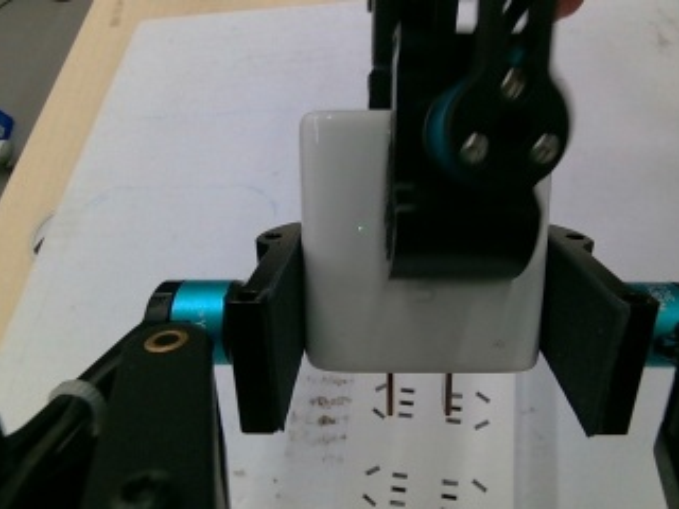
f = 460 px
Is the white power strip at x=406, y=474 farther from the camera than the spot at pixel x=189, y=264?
no

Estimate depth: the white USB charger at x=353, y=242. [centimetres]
Its depth is about 9.2 cm.

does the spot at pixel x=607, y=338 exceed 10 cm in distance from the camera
no

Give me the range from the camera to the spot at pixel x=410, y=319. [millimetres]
Around 93 mm.

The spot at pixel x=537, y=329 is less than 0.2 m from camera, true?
yes

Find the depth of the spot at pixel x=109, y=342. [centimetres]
It's roughly 34.0 cm from the lens.

